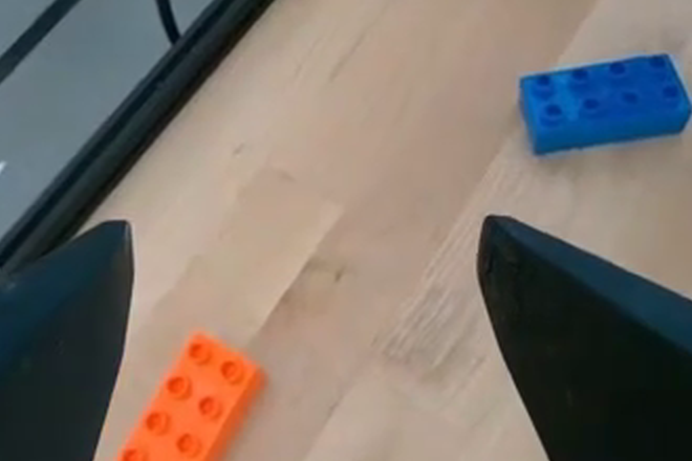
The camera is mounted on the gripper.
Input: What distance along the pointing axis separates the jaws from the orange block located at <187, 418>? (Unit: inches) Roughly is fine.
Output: 5 inches.
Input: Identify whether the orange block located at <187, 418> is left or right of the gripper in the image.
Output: Left.
